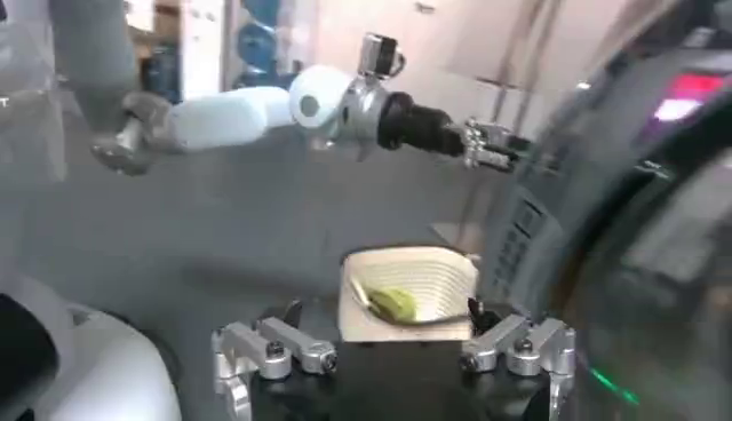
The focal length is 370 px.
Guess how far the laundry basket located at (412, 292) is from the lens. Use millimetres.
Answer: 1034 millimetres.
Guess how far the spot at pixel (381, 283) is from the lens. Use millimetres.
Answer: 978 millimetres.
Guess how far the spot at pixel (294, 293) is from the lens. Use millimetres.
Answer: 1148 millimetres.
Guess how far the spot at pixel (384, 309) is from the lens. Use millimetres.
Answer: 940 millimetres.
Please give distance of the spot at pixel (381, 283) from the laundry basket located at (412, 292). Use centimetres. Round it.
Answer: My estimate is 11 centimetres.
